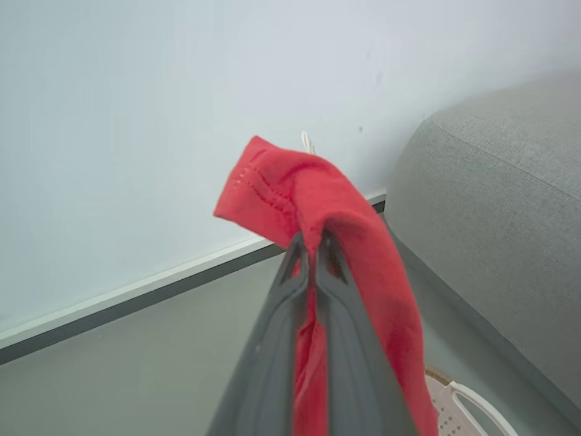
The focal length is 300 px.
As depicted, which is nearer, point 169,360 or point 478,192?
point 478,192

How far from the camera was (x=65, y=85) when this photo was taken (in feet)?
1.144

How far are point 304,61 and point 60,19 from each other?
0.300 meters

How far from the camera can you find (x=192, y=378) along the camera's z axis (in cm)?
47.0

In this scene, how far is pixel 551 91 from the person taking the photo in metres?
0.468

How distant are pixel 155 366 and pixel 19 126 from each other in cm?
38.9

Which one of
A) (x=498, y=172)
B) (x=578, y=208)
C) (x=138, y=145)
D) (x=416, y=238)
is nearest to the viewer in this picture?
(x=578, y=208)

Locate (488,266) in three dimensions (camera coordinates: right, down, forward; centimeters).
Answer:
(27.5, 6.7, 38.2)

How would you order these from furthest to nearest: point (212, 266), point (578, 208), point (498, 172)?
point (212, 266)
point (498, 172)
point (578, 208)

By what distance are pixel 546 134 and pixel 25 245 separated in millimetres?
735

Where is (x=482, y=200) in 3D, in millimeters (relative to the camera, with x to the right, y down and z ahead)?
(259, -24, 377)

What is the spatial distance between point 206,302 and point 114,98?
0.375 metres

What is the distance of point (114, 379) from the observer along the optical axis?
18.50 inches

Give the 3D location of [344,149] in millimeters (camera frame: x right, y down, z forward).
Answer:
(110, -137, 588)

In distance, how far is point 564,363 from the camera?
1.039 ft

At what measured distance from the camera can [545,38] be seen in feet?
2.139

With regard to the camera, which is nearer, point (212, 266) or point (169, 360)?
point (169, 360)

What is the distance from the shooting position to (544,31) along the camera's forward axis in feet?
2.096

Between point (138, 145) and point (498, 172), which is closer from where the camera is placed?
point (498, 172)

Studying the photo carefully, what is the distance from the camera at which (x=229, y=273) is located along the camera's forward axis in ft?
2.060

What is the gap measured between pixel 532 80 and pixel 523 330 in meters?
0.709

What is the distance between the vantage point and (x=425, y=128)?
464mm

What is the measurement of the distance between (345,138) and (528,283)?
1.262 ft
